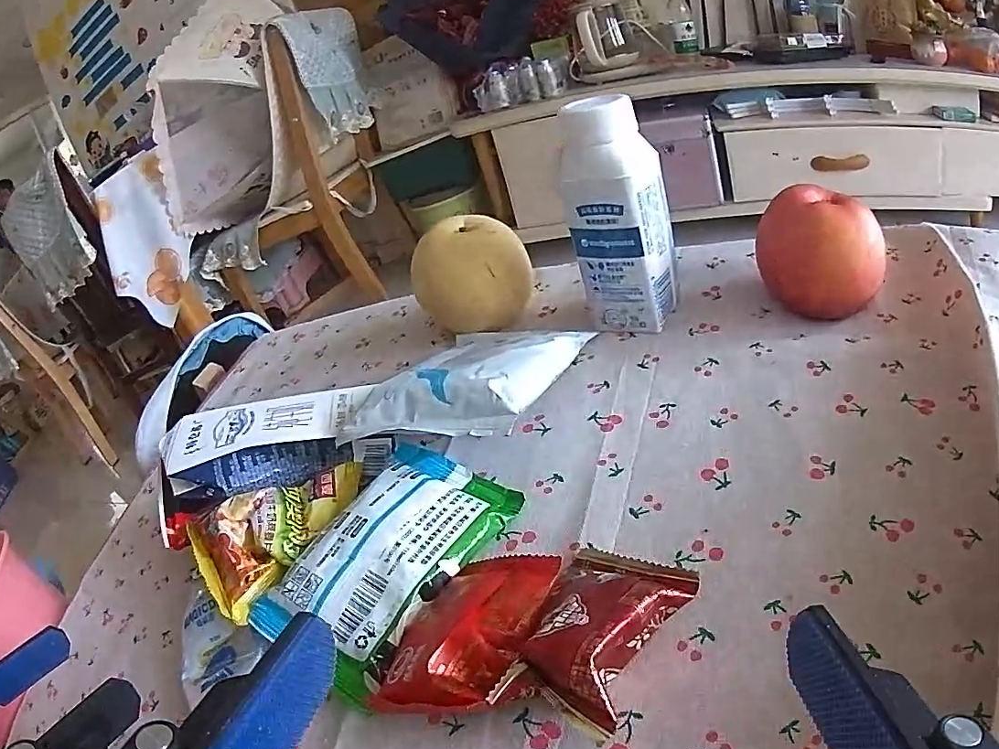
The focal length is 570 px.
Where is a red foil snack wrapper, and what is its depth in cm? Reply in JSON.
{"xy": [609, 603], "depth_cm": 17.6}
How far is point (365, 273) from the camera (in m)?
1.36
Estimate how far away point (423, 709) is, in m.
0.17
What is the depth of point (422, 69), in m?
1.23
